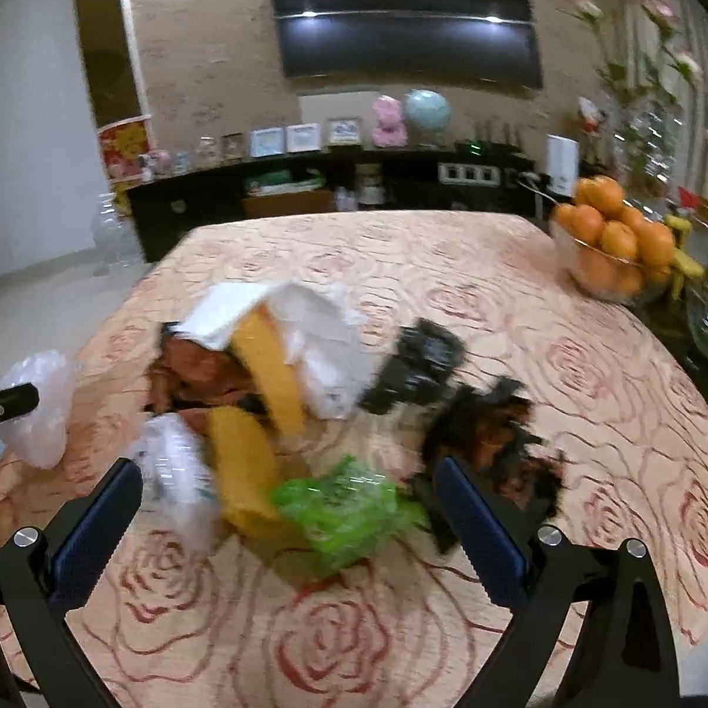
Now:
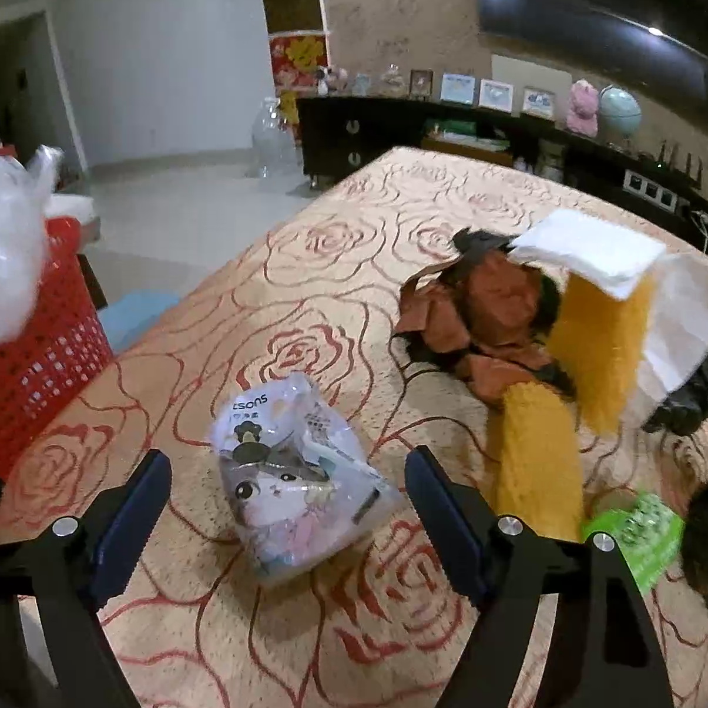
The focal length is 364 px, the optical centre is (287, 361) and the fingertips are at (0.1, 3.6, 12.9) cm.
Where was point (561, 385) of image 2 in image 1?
[261, 408]
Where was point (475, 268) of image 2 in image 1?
[164, 352]
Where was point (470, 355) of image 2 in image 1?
[179, 411]
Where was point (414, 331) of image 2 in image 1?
[147, 405]
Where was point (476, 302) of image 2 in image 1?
[179, 373]
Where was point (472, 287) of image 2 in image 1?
[171, 364]
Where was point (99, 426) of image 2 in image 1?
out of view
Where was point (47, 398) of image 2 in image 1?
out of view
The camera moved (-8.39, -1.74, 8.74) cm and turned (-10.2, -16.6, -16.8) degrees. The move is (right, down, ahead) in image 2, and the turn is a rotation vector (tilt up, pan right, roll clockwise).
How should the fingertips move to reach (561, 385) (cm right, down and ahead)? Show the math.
Match in image 1: (261, 408)
Lens distortion: too large to triangulate
Depth ≈ 13.6 cm
Right of the camera ≈ 13.0 cm
Down from the camera ≈ 1.1 cm
From the fingertips = (right, down, depth) − fingertips = (13.0, 1.1, 13.6) − (0.1, 3.6, 12.9) = (12.9, -2.5, 0.7) cm
Between the fingers? no
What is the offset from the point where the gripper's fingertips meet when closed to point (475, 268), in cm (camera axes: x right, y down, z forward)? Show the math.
Match in image 1: (164, 352)
Lens distortion: too large to triangulate
Depth ≈ 14.0 cm
Right of the camera ≈ 8.2 cm
Down from the camera ≈ -4.1 cm
From the fingertips = (right, down, depth) − fingertips = (8.2, -4.1, 14.0) − (0.1, 3.6, 12.9) = (8.1, -7.7, 1.1) cm
Between the fingers? no
